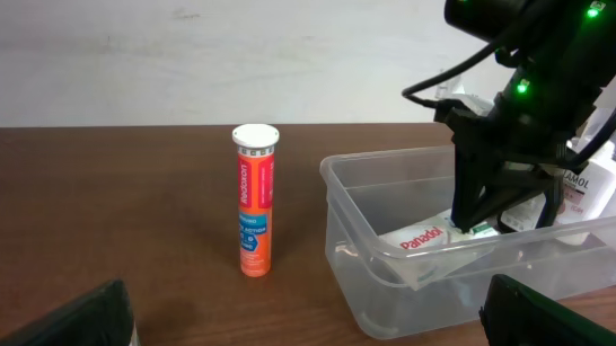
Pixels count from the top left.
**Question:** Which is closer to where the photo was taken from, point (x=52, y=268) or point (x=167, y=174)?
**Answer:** point (x=52, y=268)

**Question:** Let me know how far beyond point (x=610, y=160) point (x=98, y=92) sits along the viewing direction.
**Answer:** around 7.9 inches

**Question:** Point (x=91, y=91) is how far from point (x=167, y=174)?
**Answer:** around 8.3 inches

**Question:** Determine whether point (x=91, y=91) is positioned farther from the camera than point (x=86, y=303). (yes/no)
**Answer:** yes

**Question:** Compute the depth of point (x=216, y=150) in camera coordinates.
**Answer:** around 21.1 inches

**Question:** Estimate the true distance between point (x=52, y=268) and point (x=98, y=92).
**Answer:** around 12.9 inches

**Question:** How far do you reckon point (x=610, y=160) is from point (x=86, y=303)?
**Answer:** around 17.6 inches

